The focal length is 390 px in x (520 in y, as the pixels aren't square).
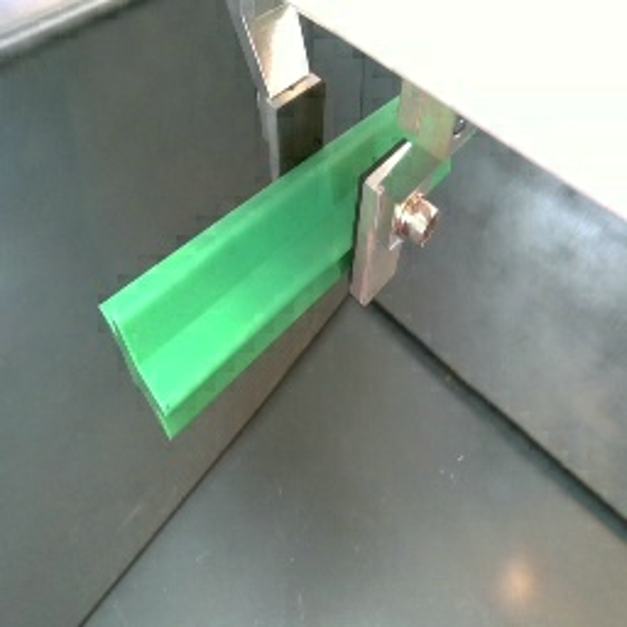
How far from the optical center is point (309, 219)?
0.140 metres

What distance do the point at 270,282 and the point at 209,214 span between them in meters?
0.148

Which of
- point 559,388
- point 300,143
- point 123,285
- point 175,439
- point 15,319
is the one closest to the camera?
point 300,143

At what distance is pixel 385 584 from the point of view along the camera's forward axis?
0.246m

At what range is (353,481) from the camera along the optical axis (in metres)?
0.274

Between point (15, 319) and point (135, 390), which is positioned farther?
point (135, 390)

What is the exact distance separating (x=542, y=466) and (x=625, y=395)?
65 millimetres

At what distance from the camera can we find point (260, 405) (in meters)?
0.290

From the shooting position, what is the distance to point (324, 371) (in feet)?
1.025

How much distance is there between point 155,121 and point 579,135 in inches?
9.17

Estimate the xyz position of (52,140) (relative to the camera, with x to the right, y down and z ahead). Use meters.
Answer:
(-0.137, -0.071, 0.205)

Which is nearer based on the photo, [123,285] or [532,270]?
[123,285]

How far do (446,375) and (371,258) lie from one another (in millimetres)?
217

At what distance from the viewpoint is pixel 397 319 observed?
1.071 feet

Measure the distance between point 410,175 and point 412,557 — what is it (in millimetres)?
208

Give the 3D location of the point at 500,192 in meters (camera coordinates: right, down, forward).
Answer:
(0.148, -0.071, 0.290)

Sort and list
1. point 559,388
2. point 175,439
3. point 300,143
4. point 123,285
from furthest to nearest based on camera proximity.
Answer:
point 559,388 → point 175,439 → point 123,285 → point 300,143

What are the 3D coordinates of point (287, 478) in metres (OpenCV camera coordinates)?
(-0.013, 0.087, 0.272)

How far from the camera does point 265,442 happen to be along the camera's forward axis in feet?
0.930

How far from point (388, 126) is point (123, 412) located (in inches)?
7.56

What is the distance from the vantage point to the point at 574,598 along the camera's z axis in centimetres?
24.7

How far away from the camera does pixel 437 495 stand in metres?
0.272

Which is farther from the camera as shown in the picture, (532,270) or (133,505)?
(532,270)
